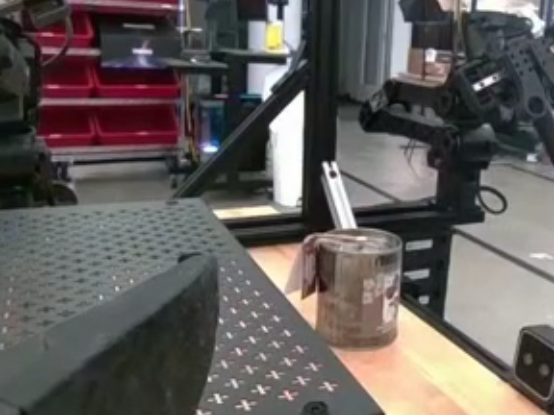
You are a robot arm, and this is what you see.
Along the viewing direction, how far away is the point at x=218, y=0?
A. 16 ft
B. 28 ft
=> A.
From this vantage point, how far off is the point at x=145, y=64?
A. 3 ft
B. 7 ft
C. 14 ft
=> C.
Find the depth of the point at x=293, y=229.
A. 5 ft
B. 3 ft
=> B.
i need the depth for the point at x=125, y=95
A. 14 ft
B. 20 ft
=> A.
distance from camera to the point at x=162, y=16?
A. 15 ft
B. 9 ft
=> A.
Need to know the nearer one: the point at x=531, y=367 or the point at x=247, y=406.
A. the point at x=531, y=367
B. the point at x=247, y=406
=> B.
